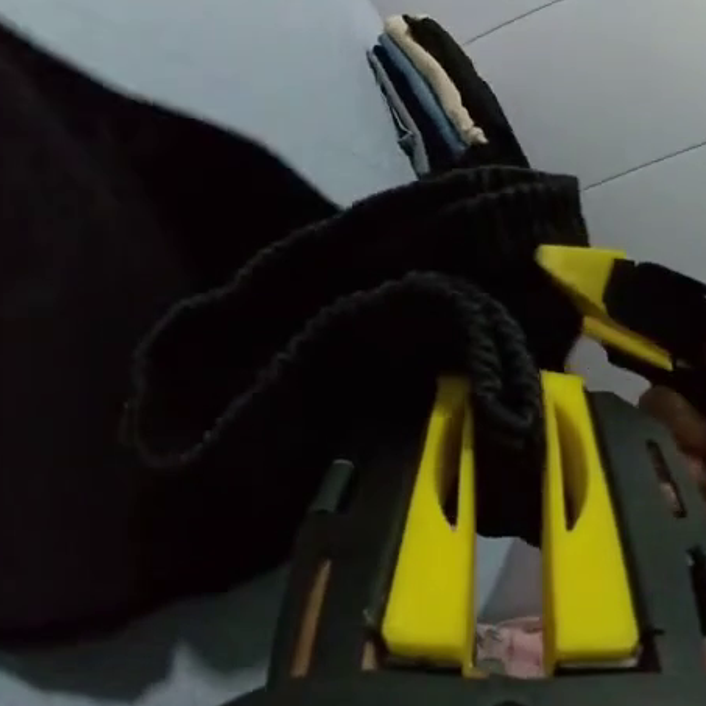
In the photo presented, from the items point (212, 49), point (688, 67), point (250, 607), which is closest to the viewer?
point (250, 607)

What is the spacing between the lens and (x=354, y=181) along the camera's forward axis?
26.03 inches

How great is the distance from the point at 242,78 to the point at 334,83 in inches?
10.52

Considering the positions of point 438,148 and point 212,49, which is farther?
point 438,148

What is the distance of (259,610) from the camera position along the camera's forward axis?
0.285 m

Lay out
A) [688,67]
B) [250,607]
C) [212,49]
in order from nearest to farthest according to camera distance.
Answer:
[250,607], [212,49], [688,67]

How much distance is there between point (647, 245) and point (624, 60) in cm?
55.7

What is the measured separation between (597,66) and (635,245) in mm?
548

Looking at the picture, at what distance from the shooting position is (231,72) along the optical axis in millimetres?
495

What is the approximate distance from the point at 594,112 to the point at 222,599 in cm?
133.3

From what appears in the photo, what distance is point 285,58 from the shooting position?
0.612m

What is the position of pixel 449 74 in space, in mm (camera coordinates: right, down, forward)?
(165, -609, 844)

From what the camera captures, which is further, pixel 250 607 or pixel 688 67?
pixel 688 67

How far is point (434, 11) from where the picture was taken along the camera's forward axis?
1.256m

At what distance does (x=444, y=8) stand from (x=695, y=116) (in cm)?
90.0

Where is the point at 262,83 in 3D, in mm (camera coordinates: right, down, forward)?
(-143, -351, 542)

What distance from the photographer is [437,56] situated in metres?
0.840

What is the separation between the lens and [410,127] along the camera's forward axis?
0.880 m

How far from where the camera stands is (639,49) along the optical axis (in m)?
0.881

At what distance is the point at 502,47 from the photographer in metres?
1.133

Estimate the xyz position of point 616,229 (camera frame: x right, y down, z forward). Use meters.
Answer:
(0.688, -0.355, 1.015)

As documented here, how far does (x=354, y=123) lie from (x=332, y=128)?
0.097 metres
